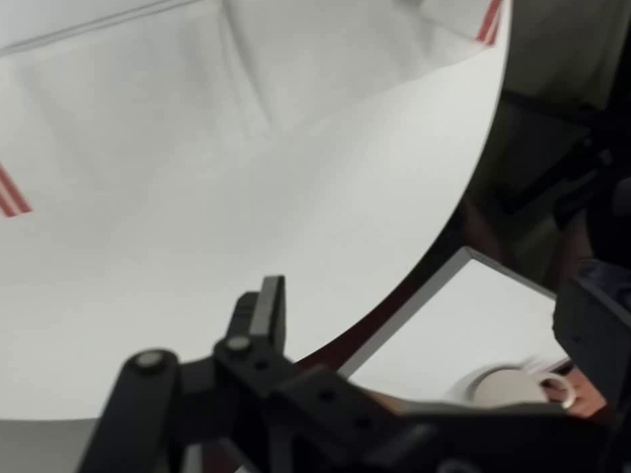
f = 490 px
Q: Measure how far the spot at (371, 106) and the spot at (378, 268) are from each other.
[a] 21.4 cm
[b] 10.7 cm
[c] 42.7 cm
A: a
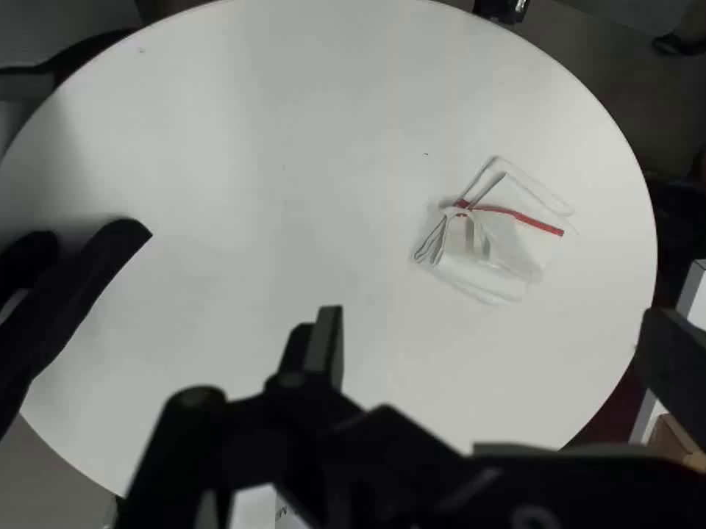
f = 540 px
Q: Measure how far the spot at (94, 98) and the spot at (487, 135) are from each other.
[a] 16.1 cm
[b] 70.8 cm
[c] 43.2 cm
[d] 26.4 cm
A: c
